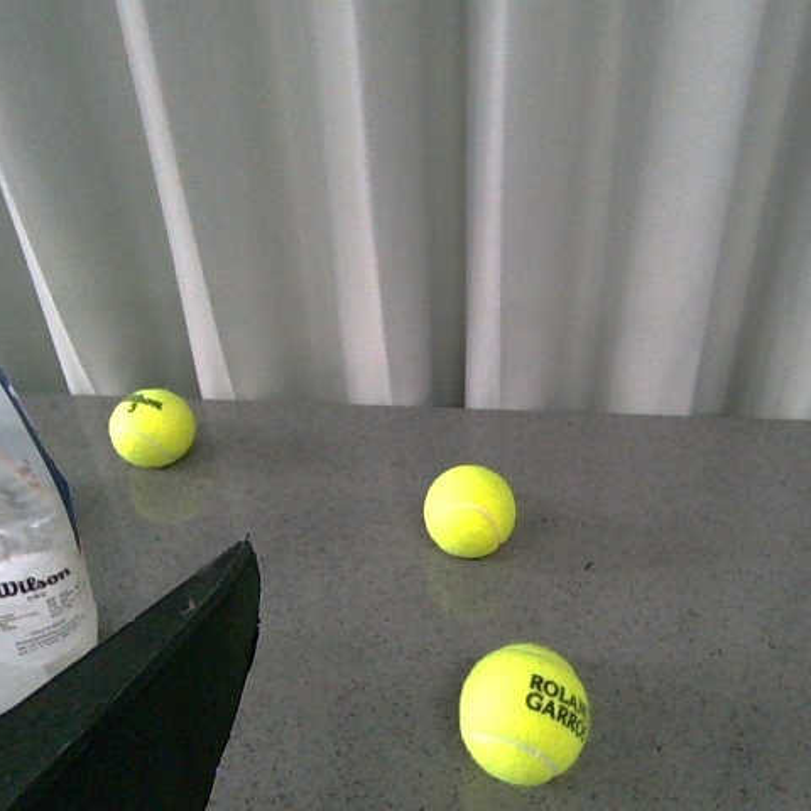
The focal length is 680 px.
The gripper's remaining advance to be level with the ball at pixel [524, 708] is thirteen centimetres.
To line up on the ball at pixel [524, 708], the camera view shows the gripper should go down.
